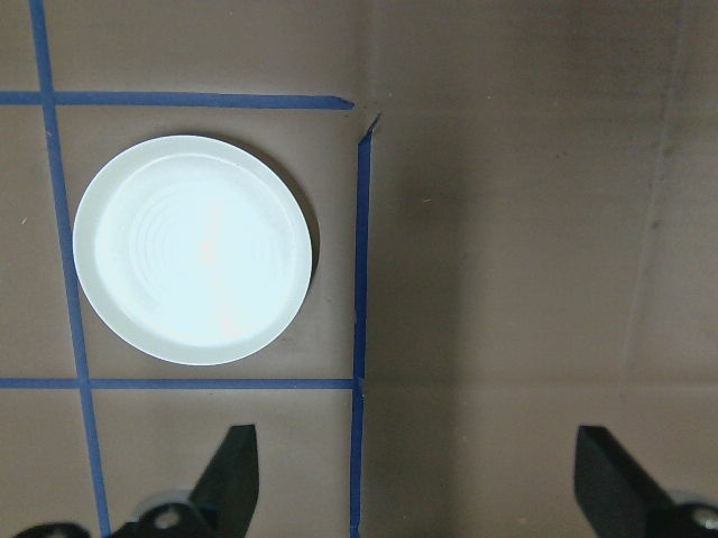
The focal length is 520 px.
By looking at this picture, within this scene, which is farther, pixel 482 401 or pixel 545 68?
pixel 482 401

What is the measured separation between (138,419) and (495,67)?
0.418 meters

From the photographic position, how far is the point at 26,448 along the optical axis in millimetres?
464

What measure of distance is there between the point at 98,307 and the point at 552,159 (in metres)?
0.382

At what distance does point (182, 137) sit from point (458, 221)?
0.222 metres

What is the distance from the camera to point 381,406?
1.517ft

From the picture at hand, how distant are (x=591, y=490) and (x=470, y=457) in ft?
1.223

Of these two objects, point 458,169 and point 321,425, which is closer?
point 458,169

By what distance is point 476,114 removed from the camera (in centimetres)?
39.7

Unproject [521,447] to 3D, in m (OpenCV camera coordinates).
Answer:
(0.145, 0.164, 0.478)

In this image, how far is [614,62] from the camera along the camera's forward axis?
389 mm

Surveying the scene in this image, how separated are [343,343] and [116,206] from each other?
0.212 metres

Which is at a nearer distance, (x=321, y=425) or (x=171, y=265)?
(x=171, y=265)

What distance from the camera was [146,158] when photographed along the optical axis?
0.392 metres

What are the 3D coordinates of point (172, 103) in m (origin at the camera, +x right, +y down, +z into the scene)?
(-0.144, -0.125, 0.390)

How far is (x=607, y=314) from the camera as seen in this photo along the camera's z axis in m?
0.444

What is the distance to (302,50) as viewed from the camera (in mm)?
382

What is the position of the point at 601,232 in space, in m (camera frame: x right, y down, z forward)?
(0.195, -0.030, 0.424)

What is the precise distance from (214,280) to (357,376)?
146 mm

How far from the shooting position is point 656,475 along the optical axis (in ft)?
1.607

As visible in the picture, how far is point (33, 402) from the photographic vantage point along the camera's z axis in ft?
1.485
